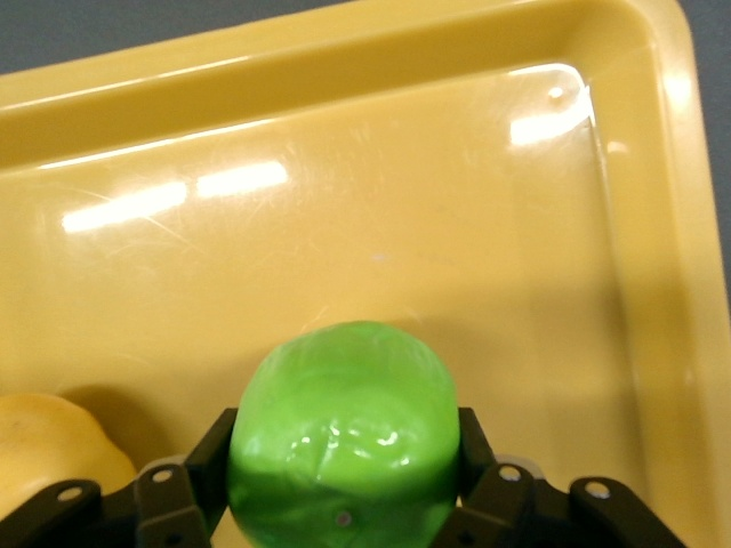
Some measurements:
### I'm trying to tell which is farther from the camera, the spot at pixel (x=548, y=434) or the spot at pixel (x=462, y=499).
The spot at pixel (x=548, y=434).

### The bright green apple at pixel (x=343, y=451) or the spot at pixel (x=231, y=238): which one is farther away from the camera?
The spot at pixel (x=231, y=238).

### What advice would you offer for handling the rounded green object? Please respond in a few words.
Use gentle, even pressure

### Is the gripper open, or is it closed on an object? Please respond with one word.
Closed

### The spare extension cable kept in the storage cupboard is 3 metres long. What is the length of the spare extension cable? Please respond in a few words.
3 metres

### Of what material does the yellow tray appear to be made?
Glossy plastic

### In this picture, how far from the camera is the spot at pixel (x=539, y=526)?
Roughly 99 mm.

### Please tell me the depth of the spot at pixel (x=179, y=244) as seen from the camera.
Roughly 190 mm.

